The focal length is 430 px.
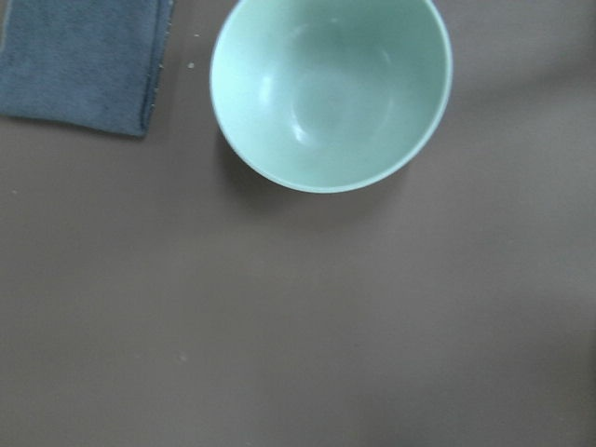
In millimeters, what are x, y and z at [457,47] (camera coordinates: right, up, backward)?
(107, 118, -290)

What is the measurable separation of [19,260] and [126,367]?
0.383 ft

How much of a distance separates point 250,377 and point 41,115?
24.4 cm

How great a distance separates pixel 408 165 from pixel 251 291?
0.461ft

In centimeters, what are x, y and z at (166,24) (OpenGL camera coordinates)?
(-9.5, 14.2, -30.9)

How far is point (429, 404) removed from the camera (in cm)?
29.3

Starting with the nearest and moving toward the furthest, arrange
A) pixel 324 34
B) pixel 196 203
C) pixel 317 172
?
pixel 317 172
pixel 324 34
pixel 196 203

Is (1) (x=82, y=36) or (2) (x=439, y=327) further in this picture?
(1) (x=82, y=36)

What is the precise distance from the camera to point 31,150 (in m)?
0.326

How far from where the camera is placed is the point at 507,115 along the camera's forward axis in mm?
286

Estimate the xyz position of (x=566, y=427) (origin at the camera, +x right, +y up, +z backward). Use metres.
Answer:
(0.177, -0.136, -0.283)

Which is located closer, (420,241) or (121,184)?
(420,241)

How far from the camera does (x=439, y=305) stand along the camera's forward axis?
0.292 meters

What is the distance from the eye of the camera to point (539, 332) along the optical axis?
284mm

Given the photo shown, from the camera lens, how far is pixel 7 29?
12.67 inches

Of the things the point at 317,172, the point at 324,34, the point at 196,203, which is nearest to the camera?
the point at 317,172

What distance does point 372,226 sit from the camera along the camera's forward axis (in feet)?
0.974

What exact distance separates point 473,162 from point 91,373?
31.3cm

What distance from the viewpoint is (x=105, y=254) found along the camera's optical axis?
31.9cm

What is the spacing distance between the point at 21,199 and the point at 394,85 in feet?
0.940

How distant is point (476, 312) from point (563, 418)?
0.089 meters

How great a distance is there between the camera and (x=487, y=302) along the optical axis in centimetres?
28.8

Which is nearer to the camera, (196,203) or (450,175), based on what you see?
(450,175)
